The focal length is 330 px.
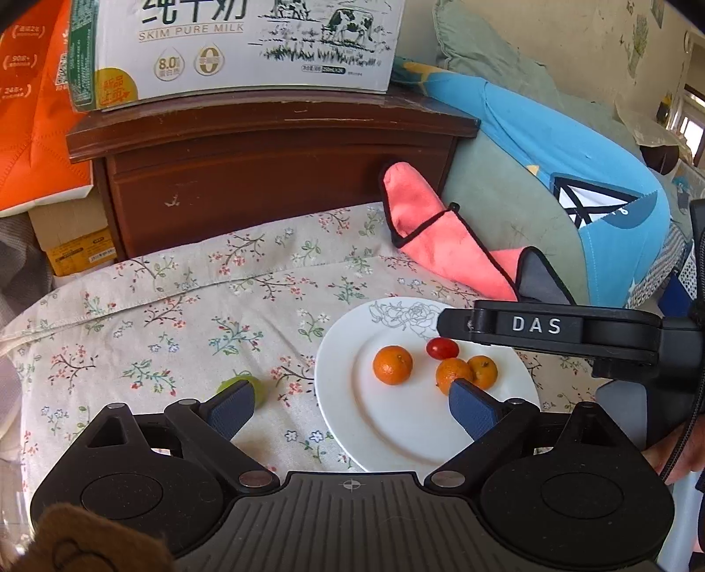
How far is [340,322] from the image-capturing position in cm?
29.9

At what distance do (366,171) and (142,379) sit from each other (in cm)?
34.4

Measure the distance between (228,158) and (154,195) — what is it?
0.084m

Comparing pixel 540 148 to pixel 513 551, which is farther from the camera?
pixel 540 148

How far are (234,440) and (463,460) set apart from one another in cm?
19.8

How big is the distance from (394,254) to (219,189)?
237 mm

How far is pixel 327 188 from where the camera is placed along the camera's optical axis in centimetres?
38.1

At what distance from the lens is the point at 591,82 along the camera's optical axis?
0.908 meters

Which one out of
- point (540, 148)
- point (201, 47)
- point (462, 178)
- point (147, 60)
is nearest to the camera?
point (147, 60)

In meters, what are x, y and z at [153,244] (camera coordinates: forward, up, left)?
(0.309, 0.065, 0.218)

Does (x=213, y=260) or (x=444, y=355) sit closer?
(x=444, y=355)

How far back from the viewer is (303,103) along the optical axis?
0.901ft

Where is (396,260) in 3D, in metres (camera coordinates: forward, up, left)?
(0.427, 0.057, -0.056)

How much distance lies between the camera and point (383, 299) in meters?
0.334

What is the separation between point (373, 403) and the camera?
0.254 meters

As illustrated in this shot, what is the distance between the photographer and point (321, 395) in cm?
23.8

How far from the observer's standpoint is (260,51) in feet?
0.863

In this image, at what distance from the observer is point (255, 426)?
229 mm

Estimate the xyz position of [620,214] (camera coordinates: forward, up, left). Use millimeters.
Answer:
(269, 101, -300)

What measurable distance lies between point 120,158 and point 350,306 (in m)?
0.279

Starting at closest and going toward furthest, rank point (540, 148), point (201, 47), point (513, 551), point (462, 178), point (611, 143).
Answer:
point (513, 551), point (201, 47), point (611, 143), point (540, 148), point (462, 178)

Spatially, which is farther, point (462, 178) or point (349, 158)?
point (462, 178)

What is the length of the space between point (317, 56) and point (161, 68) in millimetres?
176
